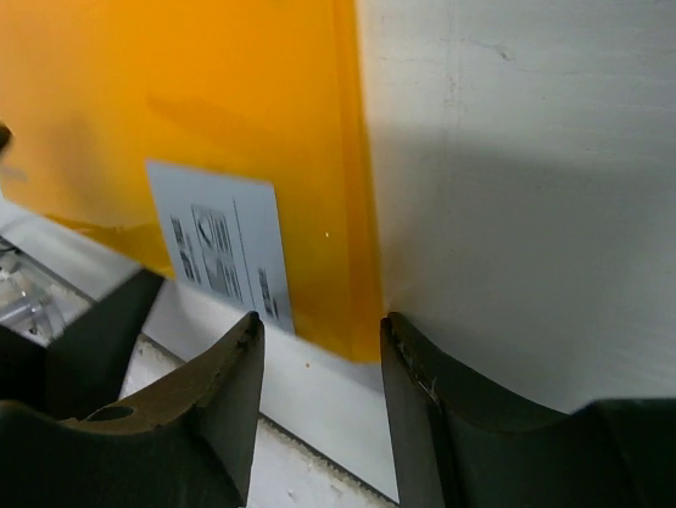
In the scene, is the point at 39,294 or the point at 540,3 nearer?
the point at 540,3

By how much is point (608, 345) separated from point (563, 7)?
6.7 centimetres

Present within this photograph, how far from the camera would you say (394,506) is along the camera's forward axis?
193 millimetres

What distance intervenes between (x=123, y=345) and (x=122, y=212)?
0.061 meters

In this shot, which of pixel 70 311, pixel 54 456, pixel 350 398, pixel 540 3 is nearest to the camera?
pixel 54 456

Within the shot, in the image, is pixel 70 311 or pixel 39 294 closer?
pixel 70 311

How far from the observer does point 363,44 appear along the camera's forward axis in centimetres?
10.7

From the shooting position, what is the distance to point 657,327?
94 millimetres

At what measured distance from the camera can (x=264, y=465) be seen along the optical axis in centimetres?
26.1

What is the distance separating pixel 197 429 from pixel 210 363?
0.032 metres

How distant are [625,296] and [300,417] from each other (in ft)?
0.497

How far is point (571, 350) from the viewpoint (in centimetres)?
10.8

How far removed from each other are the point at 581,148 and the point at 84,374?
21.4cm

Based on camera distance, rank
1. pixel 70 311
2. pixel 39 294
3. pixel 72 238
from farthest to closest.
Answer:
pixel 39 294
pixel 70 311
pixel 72 238

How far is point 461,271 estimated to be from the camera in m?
0.118

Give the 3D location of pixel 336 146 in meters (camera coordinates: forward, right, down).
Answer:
(0.124, 0.000, -0.028)

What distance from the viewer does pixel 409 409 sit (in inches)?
3.78

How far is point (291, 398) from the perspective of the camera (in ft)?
0.685

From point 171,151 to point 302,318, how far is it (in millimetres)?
77

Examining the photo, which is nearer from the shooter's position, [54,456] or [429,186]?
[54,456]

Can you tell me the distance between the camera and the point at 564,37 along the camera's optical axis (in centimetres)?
8.1

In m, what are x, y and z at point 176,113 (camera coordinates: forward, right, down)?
(0.161, -0.055, -0.048)

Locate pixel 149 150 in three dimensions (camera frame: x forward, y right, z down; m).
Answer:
(0.182, -0.073, -0.040)
